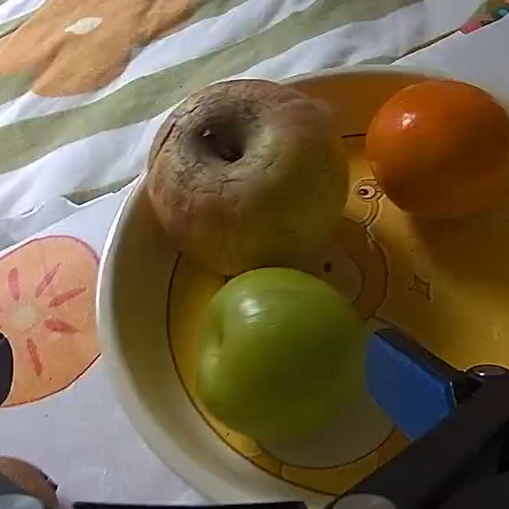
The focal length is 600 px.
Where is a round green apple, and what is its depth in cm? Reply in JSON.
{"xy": [280, 347], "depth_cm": 16.1}
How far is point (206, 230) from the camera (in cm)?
19.7
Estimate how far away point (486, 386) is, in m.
0.091
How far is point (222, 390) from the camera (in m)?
0.163
